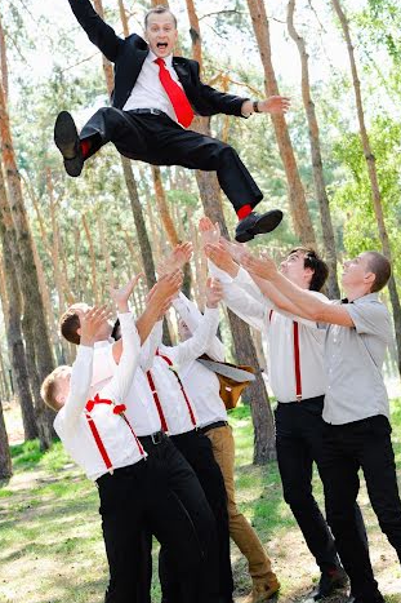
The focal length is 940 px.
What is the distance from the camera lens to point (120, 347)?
5170mm

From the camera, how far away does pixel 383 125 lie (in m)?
22.0

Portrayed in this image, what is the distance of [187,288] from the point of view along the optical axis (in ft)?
66.5

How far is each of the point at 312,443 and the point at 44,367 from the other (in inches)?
507

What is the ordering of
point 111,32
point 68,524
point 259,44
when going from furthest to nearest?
1. point 259,44
2. point 68,524
3. point 111,32

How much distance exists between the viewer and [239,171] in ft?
15.4

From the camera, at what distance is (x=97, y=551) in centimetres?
828

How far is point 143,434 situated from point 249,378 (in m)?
1.35

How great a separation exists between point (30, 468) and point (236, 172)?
12.1 meters

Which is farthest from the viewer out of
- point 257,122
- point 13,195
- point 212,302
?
point 257,122

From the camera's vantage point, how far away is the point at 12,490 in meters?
13.6

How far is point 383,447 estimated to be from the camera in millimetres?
4893

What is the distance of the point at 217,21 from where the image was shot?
18.0 metres

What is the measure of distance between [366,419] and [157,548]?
3720 mm

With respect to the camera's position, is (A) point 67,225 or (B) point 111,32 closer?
(B) point 111,32

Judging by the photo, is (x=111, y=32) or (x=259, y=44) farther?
(x=259, y=44)

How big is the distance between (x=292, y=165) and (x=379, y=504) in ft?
31.5

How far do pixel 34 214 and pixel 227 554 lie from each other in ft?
112

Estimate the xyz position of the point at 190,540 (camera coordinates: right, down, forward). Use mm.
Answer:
(-54, 1253, 4909)

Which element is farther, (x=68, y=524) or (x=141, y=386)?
(x=68, y=524)

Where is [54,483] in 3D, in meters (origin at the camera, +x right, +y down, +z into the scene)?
(-2.07, 2.59, 13.32)

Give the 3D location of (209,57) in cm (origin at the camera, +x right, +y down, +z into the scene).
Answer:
(18, -484, 1861)

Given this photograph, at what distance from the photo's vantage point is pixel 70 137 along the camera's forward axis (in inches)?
172
